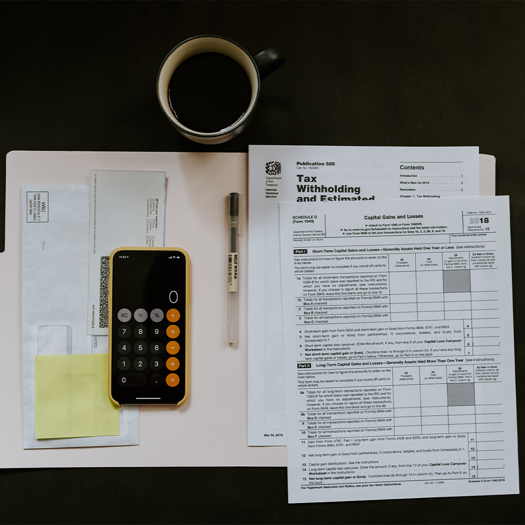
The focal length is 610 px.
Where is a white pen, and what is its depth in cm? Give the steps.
Position in the image: (232, 270)
Opposite edges: (232, 342), (234, 193)
Apparent size = sqrt((234 - 232)^2 + (342 - 193)^2) = 149 px
Actual size: about 13.8 cm
Distance = focal length * actual size / apparent size = 610 * 13.8 / 149 = 56.5 cm
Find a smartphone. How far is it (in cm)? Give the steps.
Position in the image: (148, 326)
Opposite edges: (148, 249), (148, 403)
Apparent size = 403 - 249 = 154 px
Actual size: about 14.2 cm
Distance = focal length * actual size / apparent size = 610 * 14.2 / 154 = 56.2 cm
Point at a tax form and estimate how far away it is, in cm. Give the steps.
Position in the image: (399, 350)
Opposite edges: (394, 201), (403, 497)
Apparent size = sqrt((403 - 394)^2 + (497 - 201)^2) = 296 px
Actual size: about 27.8 cm
Distance = focal length * actual size / apparent size = 610 * 27.8 / 296 = 57.3 cm
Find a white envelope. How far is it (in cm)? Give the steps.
Position in the image: (57, 297)
Opposite edges: (46, 186), (72, 445)
Apparent size = sqrt((72 - 46)^2 + (445 - 186)^2) = 260 px
Actual size: about 24.0 cm
Distance = focal length * actual size / apparent size = 610 * 24.0 / 260 = 56.3 cm
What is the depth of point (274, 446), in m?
0.566
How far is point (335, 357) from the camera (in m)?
0.569
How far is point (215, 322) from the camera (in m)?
0.568
